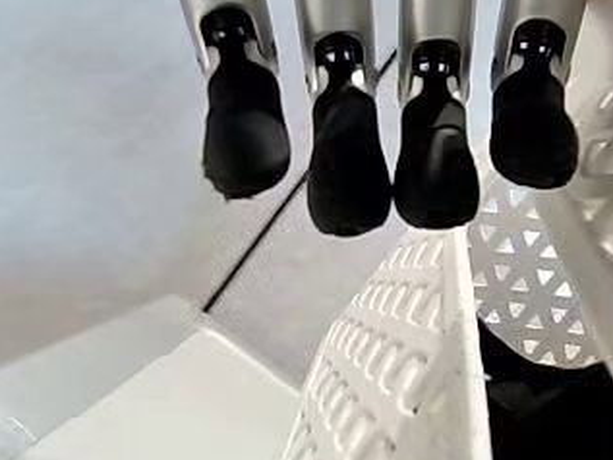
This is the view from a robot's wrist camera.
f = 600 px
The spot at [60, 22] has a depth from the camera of 487mm.
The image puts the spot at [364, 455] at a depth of 140mm.
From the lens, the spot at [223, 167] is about 119mm away.
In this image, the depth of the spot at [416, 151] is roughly 121mm.
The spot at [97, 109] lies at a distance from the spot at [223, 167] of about 397mm.
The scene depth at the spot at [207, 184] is 477mm.
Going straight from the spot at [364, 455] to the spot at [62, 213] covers 391mm.
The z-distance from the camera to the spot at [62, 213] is 477mm.
